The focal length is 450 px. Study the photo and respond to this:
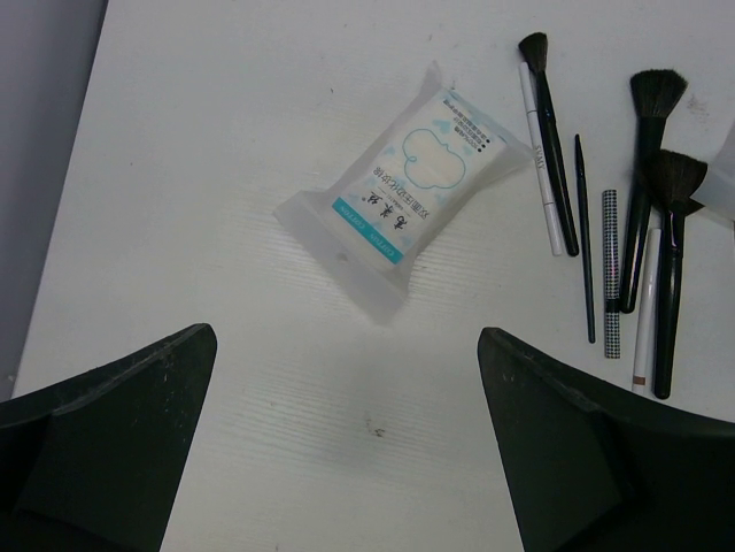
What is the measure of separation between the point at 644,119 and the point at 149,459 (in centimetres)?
39.3

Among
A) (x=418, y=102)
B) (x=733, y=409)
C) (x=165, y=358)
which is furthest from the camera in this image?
(x=733, y=409)

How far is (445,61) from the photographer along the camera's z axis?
353mm

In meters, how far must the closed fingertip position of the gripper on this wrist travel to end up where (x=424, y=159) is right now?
0.193

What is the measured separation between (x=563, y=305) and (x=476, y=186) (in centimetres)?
11.5

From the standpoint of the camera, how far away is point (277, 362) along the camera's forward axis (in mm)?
344

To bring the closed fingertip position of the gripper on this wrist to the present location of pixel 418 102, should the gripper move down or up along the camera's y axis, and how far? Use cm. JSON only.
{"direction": "up", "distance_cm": 14.4}

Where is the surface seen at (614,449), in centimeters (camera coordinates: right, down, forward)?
(4.0, 2.6, 7.0)

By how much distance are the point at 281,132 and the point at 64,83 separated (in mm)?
195

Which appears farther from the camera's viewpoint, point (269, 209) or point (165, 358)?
point (269, 209)

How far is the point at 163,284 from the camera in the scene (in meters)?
0.349

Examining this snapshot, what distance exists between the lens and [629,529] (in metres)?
0.069

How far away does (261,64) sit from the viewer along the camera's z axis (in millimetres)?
356

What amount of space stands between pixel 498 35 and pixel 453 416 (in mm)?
301

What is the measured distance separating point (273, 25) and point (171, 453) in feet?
1.142

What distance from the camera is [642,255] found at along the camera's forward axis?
13.52 inches

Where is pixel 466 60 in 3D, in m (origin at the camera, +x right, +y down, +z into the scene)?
(0.083, -0.176, 0.352)

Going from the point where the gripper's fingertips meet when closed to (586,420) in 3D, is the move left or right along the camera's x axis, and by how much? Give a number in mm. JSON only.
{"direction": "right", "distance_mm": 45}

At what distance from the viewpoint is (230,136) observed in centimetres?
35.3

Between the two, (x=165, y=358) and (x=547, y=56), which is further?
(x=547, y=56)

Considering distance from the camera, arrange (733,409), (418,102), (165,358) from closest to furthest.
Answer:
(165,358) → (418,102) → (733,409)

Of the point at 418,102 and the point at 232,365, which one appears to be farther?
the point at 232,365

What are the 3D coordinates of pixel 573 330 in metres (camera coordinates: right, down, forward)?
(0.162, 0.036, 0.341)

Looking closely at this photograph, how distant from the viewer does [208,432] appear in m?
0.342

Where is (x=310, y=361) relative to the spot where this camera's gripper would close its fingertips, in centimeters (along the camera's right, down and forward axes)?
(-3.4, 4.3, 19.4)

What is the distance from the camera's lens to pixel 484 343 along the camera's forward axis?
14.7 centimetres

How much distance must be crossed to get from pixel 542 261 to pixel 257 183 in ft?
0.751
